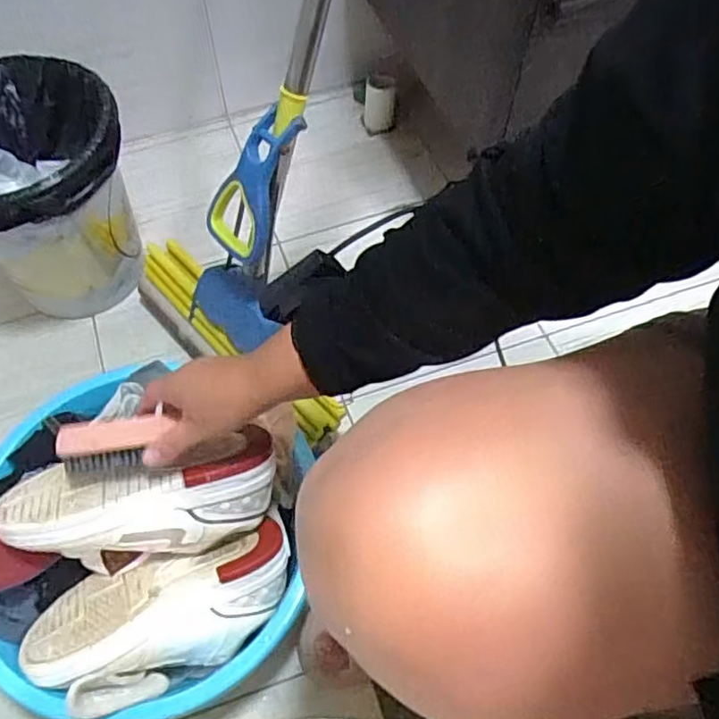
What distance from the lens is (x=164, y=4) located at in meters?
1.009

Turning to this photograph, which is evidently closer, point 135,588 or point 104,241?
point 135,588

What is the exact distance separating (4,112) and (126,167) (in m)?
0.245

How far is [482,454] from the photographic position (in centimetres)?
27.6

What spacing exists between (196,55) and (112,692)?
1.007m

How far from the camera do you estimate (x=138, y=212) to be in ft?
3.304

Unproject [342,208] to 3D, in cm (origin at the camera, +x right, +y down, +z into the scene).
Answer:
(-2.9, -23.4, 100.0)

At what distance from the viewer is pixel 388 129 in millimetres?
1093

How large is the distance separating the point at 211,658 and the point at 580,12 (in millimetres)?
715

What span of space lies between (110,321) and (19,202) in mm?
243

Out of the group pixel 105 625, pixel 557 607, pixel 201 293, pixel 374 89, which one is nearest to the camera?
pixel 557 607

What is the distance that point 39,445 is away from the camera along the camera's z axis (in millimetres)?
653

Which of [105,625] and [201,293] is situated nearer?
[105,625]

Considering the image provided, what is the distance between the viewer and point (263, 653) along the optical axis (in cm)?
55.1

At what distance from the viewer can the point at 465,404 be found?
11.77 inches

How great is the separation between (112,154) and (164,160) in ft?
1.137

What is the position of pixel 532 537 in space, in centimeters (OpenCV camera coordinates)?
(7.2, 7.5, 26.5)

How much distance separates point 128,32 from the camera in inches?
41.42

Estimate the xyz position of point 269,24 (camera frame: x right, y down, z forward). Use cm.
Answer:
(-15.8, -57.2, 110.1)

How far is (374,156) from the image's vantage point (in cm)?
106.1

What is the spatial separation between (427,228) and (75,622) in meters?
0.464

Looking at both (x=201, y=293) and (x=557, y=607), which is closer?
(x=557, y=607)

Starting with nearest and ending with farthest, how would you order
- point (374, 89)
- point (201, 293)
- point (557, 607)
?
point (557, 607)
point (201, 293)
point (374, 89)
